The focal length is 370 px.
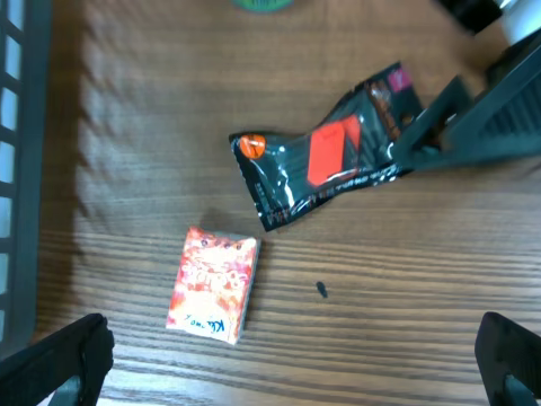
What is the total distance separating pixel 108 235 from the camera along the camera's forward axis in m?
0.294

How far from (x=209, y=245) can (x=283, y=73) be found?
149 mm

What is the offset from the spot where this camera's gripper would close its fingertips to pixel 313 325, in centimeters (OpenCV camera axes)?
(2.7, 5.7, 17.6)

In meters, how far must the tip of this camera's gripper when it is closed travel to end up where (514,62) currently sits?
0.156

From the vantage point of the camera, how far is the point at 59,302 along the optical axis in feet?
0.955

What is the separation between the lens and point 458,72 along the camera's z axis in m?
0.282

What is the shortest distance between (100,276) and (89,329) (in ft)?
0.726

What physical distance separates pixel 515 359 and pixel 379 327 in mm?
203

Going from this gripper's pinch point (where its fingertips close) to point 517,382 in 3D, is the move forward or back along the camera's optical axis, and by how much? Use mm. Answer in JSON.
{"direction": "back", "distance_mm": 19}

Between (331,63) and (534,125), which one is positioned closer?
(534,125)

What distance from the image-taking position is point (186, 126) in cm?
29.8

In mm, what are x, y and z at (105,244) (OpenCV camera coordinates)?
(-128, 32, 293)

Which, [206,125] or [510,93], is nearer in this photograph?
[510,93]

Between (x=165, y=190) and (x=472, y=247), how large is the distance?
0.241 meters

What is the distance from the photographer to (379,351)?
0.868 ft

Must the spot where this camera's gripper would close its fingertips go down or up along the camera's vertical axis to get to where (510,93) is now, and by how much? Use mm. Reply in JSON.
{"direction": "up", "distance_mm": 83}

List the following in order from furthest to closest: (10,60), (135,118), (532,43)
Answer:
(135,118)
(10,60)
(532,43)

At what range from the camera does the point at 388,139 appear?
27.3 centimetres

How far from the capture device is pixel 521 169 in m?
0.269

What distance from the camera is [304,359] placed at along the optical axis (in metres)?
0.269

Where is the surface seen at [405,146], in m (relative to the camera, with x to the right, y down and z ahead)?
(0.095, -0.040, 0.251)

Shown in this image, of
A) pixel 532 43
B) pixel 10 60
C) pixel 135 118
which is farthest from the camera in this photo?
pixel 135 118

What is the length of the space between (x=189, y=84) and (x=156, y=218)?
11.2 cm

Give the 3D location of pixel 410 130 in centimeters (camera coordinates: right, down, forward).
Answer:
(9.9, -5.1, 25.0)

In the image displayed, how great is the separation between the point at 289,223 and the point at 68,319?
185 mm

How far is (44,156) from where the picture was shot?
1.005 feet
